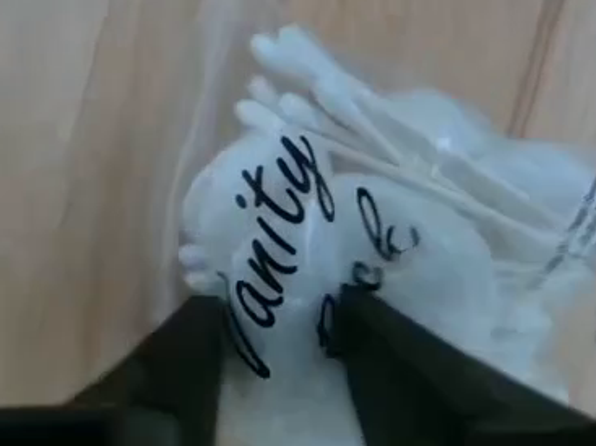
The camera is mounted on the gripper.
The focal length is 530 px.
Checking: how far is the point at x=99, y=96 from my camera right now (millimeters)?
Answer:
It's 94 millimeters away.
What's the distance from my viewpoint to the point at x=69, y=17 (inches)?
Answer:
I'd estimate 3.6 inches.
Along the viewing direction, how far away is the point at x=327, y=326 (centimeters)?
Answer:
10.5 centimeters.
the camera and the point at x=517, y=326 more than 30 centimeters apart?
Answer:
No.
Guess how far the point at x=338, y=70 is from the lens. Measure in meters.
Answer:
Maybe 0.102 meters.
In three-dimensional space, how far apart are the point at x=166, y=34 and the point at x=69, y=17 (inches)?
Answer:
It comes to 0.7 inches.
